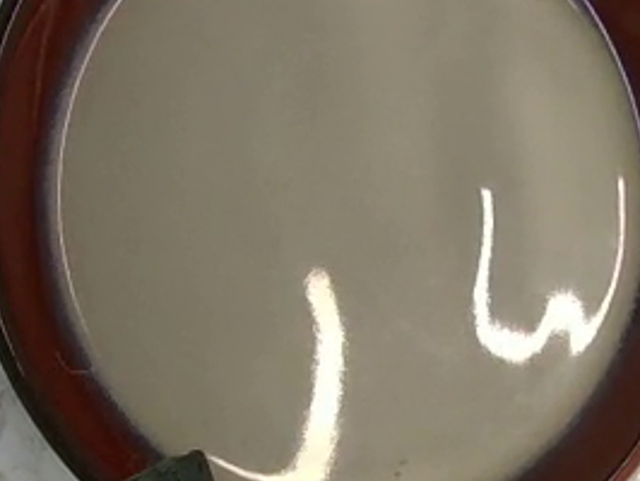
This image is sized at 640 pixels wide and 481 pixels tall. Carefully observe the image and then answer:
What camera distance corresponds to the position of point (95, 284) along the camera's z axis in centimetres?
22.4

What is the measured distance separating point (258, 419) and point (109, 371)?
39 mm

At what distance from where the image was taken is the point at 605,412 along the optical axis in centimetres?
26.6

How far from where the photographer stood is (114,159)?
226 millimetres

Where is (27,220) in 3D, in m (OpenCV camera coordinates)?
(-0.061, -0.004, 0.217)

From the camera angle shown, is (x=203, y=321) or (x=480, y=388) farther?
(x=480, y=388)

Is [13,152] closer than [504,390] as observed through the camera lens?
Yes

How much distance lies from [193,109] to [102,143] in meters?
0.022

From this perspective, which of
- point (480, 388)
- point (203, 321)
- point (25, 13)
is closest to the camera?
point (25, 13)

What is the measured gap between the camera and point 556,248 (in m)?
0.264

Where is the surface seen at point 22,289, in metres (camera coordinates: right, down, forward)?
(-0.062, 0.011, 0.214)

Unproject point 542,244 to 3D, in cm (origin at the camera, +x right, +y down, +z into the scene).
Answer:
(6.3, 0.1, 26.2)

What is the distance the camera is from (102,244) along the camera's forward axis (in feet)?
0.737

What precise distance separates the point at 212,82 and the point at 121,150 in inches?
1.05

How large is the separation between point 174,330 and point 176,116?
1.96 inches

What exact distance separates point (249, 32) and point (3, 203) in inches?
2.71

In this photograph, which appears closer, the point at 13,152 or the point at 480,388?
the point at 13,152

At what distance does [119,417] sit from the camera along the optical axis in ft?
0.742

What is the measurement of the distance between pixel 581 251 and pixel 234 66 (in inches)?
4.23

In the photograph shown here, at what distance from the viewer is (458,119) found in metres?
0.254

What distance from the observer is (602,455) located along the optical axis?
0.262m

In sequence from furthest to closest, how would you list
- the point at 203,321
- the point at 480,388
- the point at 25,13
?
1. the point at 480,388
2. the point at 203,321
3. the point at 25,13

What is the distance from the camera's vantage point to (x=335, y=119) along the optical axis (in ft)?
0.801
